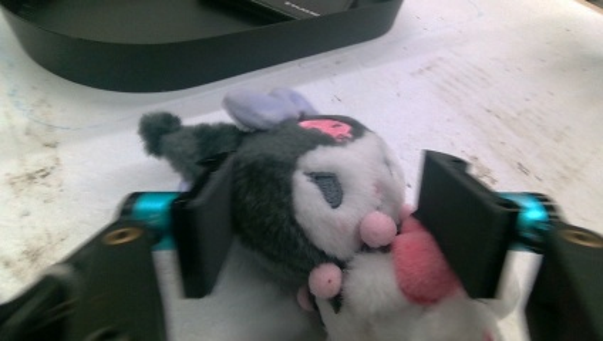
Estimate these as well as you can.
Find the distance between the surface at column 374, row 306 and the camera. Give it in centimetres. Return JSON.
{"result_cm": 8.0}
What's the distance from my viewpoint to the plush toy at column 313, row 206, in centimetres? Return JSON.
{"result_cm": 8.9}
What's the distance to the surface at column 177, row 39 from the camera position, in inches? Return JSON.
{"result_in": 8.2}
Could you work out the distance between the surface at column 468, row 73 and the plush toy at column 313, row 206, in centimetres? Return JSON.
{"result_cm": 22.4}
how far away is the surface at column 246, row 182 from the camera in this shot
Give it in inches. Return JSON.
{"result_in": 3.8}
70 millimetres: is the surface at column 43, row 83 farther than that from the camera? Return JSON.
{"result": true}
